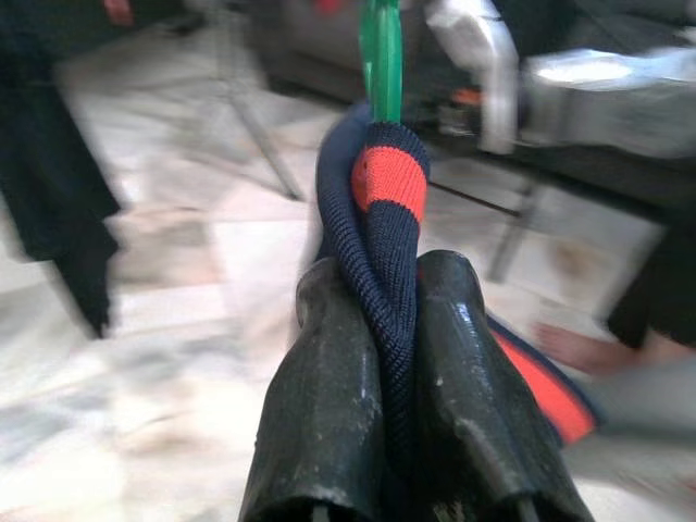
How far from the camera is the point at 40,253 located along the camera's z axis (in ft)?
2.100

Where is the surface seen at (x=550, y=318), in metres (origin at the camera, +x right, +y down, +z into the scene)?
(0.522, 0.134, 1.095)

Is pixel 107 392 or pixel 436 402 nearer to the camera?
pixel 436 402

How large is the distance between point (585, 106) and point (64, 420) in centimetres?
100.9

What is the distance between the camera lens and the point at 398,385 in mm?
64

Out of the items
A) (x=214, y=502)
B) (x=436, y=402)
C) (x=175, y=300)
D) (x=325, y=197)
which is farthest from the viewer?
(x=175, y=300)

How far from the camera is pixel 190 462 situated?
826 mm

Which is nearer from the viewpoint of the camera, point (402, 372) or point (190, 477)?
point (402, 372)

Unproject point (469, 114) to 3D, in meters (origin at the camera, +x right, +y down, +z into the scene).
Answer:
(0.088, -0.107, 0.306)

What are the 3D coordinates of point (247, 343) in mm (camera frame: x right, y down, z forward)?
(-223, 177, 987)

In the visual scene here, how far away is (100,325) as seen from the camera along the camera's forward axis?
2.854 feet

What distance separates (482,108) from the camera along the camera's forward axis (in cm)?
30.0

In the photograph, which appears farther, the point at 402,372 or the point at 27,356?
the point at 27,356

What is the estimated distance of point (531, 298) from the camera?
1133 millimetres

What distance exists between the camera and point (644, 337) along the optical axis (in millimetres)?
859

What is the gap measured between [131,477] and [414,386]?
3.045 ft

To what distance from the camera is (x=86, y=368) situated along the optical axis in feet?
3.035

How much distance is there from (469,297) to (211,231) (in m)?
1.205

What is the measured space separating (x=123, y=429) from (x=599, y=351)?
1022mm

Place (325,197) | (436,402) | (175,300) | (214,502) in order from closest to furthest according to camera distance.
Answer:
1. (436,402)
2. (325,197)
3. (214,502)
4. (175,300)

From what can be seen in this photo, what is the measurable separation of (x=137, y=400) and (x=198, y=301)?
25.8 cm

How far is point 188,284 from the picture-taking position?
108.0 cm

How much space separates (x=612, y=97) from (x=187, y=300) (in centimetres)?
96.7
